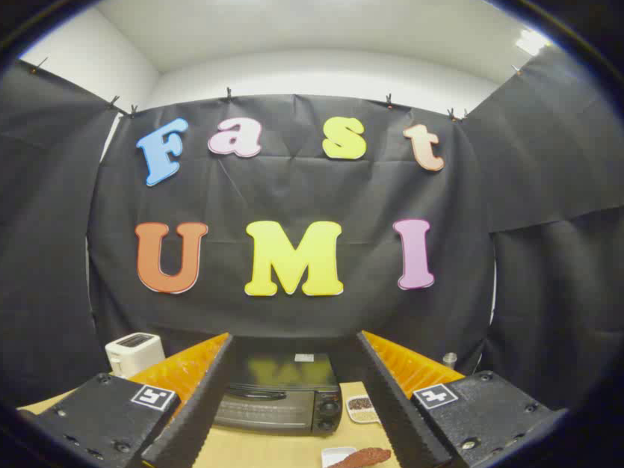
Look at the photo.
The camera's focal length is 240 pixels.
(1) depth check: point [365, 74] vs point [448, 192], which is farther
Solution: Point [365, 74] sits farther back.
(2) Camera distance of point [362, 168] in cm?
Solution: Point [362, 168] sits about 96 cm away.
(3) I want to know how far point [184, 165] is from the camera. In cm, please.
Solution: Its depth is about 89 cm.
(4) How far from point [230, 244] is point [184, 165] in cm?
Solution: Roughly 46 cm in a straight line.
(5) Point [131, 103] is it farther from camera than point [230, 244]?
Solution: yes
(6) How far is point [131, 103] to point [365, 74] in cm?
Solution: That's roughly 157 cm.
(7) Please compute the straight-line distance between point [448, 192] and point [362, 168]. In cm, please.
Solution: roughly 39 cm
(8) Point [454, 143] — depth in cm?
Solution: Estimated at 96 cm.
